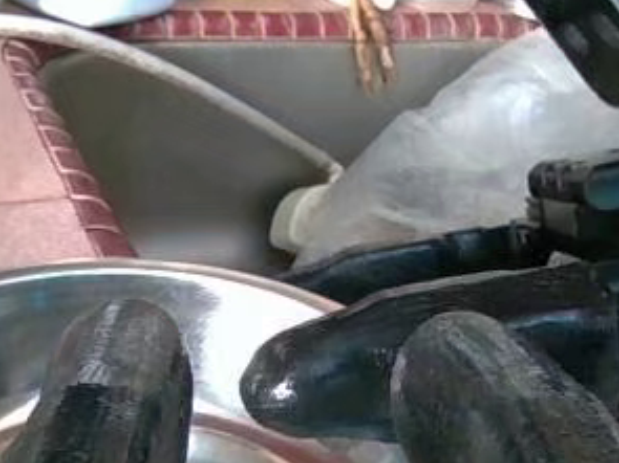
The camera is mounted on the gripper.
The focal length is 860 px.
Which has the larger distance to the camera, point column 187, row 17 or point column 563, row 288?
Point column 187, row 17 sits farther back.

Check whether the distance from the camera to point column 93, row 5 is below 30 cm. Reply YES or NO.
NO

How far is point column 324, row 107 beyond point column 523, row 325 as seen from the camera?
36.8 cm behind.

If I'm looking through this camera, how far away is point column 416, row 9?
It's about 55.3 cm away.

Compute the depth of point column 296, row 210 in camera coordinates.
Close to 51.2 cm.

